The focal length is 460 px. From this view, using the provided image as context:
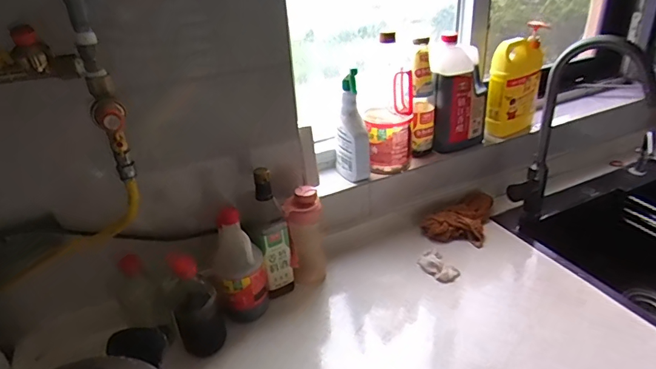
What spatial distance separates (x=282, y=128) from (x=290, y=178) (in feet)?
0.347

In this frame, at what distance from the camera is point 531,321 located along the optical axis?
80.0cm

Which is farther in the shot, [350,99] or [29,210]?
[350,99]

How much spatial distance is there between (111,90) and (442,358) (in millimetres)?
636

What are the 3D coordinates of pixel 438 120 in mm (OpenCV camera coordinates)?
(252, -146, 1045)

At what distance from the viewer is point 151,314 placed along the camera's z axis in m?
0.784

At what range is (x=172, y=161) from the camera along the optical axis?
3.052 feet

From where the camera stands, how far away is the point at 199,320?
2.457 feet

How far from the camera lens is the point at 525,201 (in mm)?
1082

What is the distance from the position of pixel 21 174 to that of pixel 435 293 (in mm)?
738

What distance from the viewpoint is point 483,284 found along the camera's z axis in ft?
2.899

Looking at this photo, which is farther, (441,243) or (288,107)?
(441,243)

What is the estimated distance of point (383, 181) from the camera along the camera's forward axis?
1.007 metres

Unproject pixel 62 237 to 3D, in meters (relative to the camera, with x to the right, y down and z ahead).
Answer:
(-0.429, 0.086, 0.738)

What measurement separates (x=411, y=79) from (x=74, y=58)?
2.083 feet

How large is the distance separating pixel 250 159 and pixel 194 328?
0.334 m

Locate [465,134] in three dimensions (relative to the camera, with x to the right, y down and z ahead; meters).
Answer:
(0.328, -0.119, 1.088)

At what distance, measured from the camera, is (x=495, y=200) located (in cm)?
110.7

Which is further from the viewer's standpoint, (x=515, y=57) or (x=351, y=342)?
(x=351, y=342)

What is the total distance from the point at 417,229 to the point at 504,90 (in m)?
0.394

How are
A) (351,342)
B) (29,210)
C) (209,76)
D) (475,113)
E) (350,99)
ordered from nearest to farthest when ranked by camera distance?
(29,210), (209,76), (350,99), (475,113), (351,342)

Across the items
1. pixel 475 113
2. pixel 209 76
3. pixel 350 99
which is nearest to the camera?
pixel 209 76

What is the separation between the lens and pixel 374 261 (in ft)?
3.754
